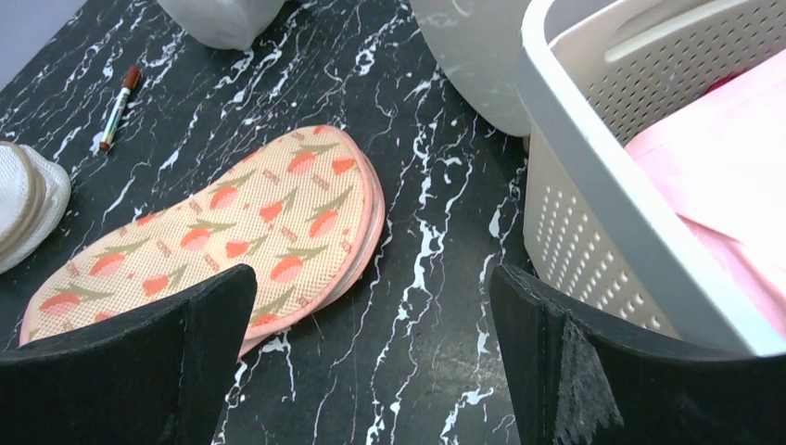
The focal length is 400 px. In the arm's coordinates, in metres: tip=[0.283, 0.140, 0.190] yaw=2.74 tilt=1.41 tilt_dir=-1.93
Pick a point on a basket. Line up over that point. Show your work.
Basket: pixel (642, 56)
Going straight down, the gripper lands at: (431, 367)
Error right in the image ~ 0.152 m
Error up in the image ~ 0.144 m
Image right, in the arm's axes = (cos(yaw), sin(yaw)) = (cos(2.74), sin(2.74)) = (-0.920, 0.391)
Image up, in the arm's axes = (-sin(yaw), cos(yaw)) = (-0.391, -0.920)
Move = error right * image right + error up * image up = 0.152 * (-0.920, 0.391) + 0.144 * (-0.391, -0.920) = (-0.196, -0.073) m
New position = tip + move = (0.283, 0.140) + (-0.196, -0.073) = (0.087, 0.067) m
Distance to move = sqrt((-0.196)**2 + (-0.073)**2) = 0.209 m
Lined up to begin with (within 0.02 m)? 0.209 >= 0.02, so no
